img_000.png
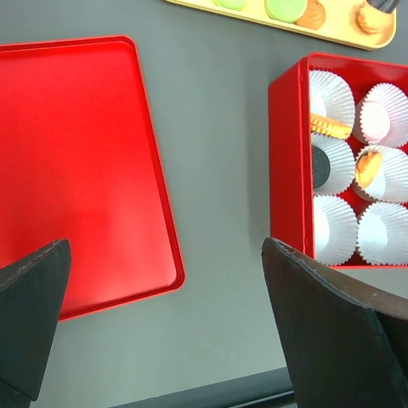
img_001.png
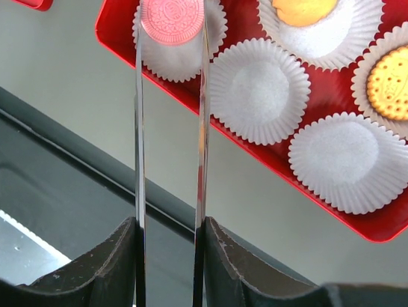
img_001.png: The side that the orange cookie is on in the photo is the right.
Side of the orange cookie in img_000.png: right.
